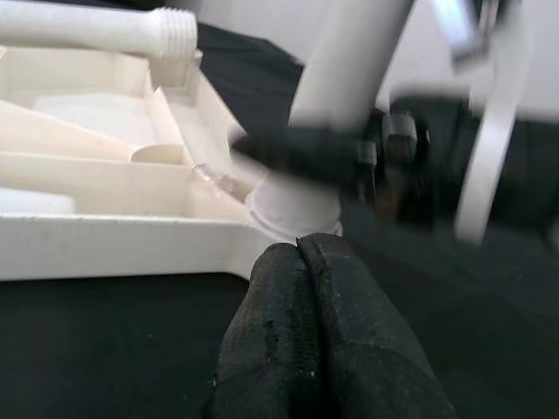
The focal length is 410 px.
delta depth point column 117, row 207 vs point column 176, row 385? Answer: 5.4 cm
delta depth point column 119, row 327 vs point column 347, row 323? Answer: 11.5 cm
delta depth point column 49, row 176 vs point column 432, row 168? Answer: 5.2 cm
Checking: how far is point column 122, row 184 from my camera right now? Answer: 22.2 cm
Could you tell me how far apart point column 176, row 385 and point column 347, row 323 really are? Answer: 12.6 cm
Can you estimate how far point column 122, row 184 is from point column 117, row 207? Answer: 1.3 cm
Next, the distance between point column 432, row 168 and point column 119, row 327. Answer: 14.9 cm
